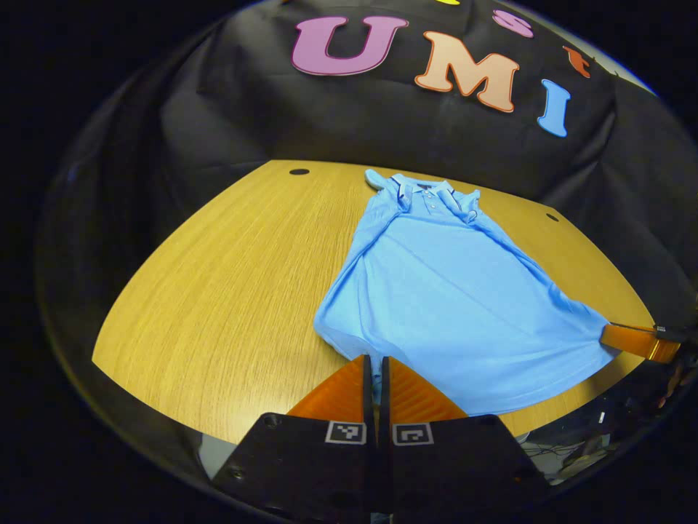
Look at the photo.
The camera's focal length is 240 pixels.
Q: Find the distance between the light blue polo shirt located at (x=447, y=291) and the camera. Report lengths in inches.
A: Roughly 9.7in
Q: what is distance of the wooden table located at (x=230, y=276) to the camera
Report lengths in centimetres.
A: Roughly 25.0cm
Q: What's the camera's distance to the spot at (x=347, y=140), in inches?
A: Roughly 23.5in
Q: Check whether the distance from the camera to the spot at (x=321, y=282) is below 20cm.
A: No
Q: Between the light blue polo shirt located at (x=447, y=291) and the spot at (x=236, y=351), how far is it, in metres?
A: Roughly 0.231m
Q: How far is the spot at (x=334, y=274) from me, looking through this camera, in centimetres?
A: Roughly 26.5cm
